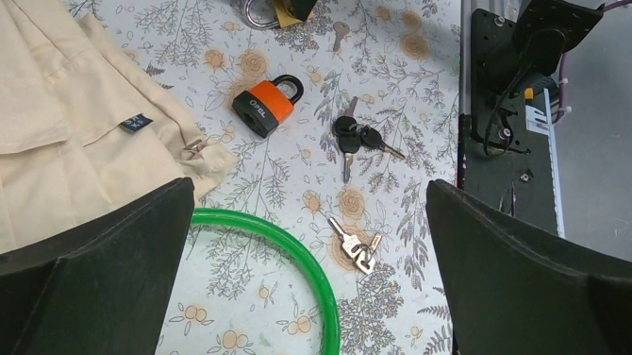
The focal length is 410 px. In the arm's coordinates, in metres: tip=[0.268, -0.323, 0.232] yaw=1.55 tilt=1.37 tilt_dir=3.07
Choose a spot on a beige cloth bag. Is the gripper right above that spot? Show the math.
Beige cloth bag: at (32, 163)
Going straight down, the gripper lands at: (242, 277)
Offset right in the picture ~ -0.154 m
Offset up in the picture ~ 0.056 m
Picture right, in the arm's axes = (cos(yaw), sin(yaw)) = (cos(1.55), sin(1.55)) = (0.021, 1.000)
Picture up, in the arm's axes = (-sin(yaw), cos(yaw)) = (-1.000, 0.021)
Move = offset right * picture right + offset up * picture up = -0.154 * (0.021, 1.000) + 0.056 * (-1.000, 0.021) = (-0.059, -0.153) m
New position = tip + move = (0.268, -0.323) + (-0.059, -0.153) = (0.209, -0.476) m
Length of the move = sqrt((-0.059)**2 + (-0.153)**2) = 0.164 m
Lined up (within 0.02 m)? 0.164 >= 0.02, so no
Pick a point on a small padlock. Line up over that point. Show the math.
Small padlock: at (262, 104)
Going straight down, the gripper lands at: (242, 277)
Offset right in the picture ~ 0.001 m
Offset up in the picture ~ 0.148 m
Picture right, in the arm's axes = (cos(yaw), sin(yaw)) = (cos(1.55), sin(1.55)) = (0.021, 1.000)
Picture up, in the arm's axes = (-sin(yaw), cos(yaw)) = (-1.000, 0.021)
Move = offset right * picture right + offset up * picture up = 0.001 * (0.021, 1.000) + 0.148 * (-1.000, 0.021) = (-0.148, 0.004) m
New position = tip + move = (0.268, -0.323) + (-0.148, 0.004) = (0.120, -0.319) m
Length of the move = sqrt((-0.148)**2 + 0.004**2) = 0.148 m
Lined up before moving (within 0.02 m)? 0.148 >= 0.02, so no
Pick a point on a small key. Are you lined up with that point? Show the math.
Small key: at (371, 137)
Going straight down, the gripper lands at: (242, 277)
Offset right in the picture ~ 0.117 m
Offset up in the picture ~ 0.141 m
Picture right, in the arm's axes = (cos(yaw), sin(yaw)) = (cos(1.55), sin(1.55)) = (0.021, 1.000)
Picture up, in the arm's axes = (-sin(yaw), cos(yaw)) = (-1.000, 0.021)
Move = offset right * picture right + offset up * picture up = 0.117 * (0.021, 1.000) + 0.141 * (-1.000, 0.021) = (-0.139, 0.120) m
New position = tip + move = (0.268, -0.323) + (-0.139, 0.120) = (0.129, -0.203) m
Length of the move = sqrt((-0.139)**2 + 0.120**2) = 0.184 m
Lined up (within 0.02 m)? 0.184 >= 0.02, so no
